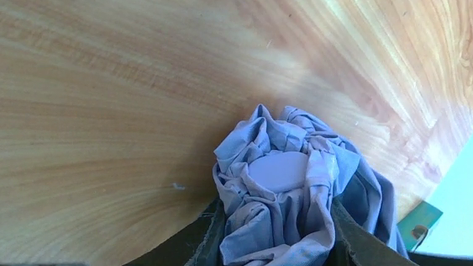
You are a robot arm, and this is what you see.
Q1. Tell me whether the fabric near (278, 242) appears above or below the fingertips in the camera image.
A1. below

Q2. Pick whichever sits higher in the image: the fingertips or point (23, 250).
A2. the fingertips

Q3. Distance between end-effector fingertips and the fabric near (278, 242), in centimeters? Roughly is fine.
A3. 4 centimeters

